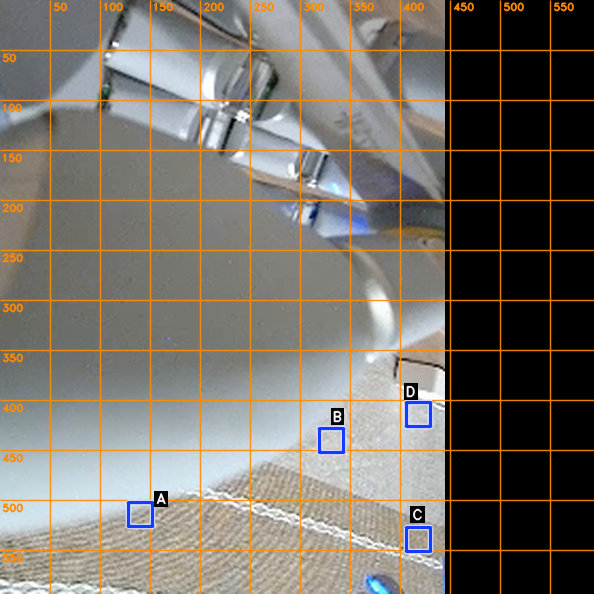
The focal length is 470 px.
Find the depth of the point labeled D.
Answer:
0.965m
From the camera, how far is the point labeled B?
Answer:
0.813m
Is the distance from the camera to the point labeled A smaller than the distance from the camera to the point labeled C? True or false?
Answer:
true
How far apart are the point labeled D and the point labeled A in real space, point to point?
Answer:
0.544m
